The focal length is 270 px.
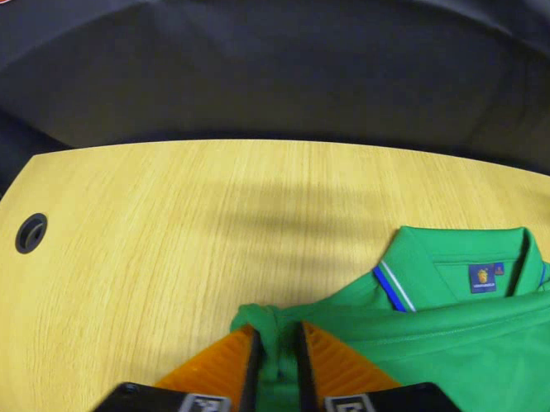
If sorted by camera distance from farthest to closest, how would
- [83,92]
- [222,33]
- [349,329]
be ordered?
[83,92]
[222,33]
[349,329]

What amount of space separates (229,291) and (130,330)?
8.4 centimetres

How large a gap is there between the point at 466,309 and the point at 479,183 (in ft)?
0.511

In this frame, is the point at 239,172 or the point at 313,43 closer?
the point at 313,43

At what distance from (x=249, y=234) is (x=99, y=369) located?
0.172 m

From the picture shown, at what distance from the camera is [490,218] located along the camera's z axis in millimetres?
188

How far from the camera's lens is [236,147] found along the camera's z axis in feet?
0.855

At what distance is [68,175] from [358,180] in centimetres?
34.0

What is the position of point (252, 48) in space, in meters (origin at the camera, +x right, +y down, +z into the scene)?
(-0.020, -0.153, 0.187)

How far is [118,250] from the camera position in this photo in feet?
0.628

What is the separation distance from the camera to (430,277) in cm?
16.0

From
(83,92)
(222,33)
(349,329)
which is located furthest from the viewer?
(83,92)

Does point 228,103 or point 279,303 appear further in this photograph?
point 228,103

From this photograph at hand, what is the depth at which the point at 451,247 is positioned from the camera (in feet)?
0.562

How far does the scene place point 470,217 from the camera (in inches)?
7.50

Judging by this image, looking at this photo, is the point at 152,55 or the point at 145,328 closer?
the point at 145,328

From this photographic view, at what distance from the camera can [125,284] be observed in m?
0.172

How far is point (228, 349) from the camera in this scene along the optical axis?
106 millimetres

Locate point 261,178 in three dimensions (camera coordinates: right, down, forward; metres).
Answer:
(-0.012, -0.027, 0.230)

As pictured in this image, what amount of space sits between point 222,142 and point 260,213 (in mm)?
111

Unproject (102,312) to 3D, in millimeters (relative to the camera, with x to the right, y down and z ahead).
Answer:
(-135, 90, 157)

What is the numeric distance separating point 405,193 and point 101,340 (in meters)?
0.285

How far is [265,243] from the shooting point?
189 millimetres
